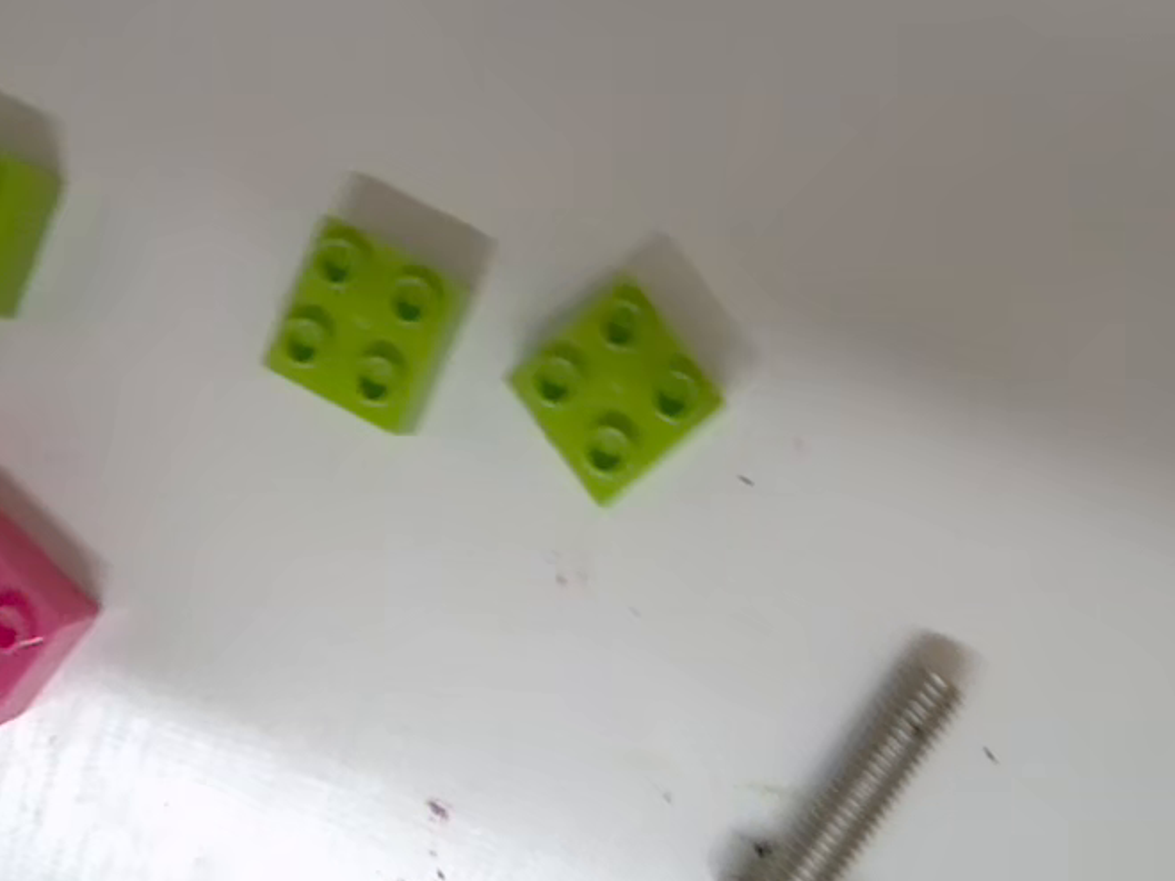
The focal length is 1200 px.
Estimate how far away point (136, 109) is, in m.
0.261
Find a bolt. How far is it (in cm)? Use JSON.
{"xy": [830, 808], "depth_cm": 25.3}
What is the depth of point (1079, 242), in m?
0.244
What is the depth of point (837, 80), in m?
0.247
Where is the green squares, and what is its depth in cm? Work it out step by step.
Location: (616, 387)
Edge pixels: (561, 321), (668, 455)
Size in the image = √((668 − 561)² + (455 − 321)²) = 171 px
Physical size ≈ 3.2 cm
Distance from the camera = focal length × physical size / size in the image = 1200 × 3.2 / 171 = 22.5 cm
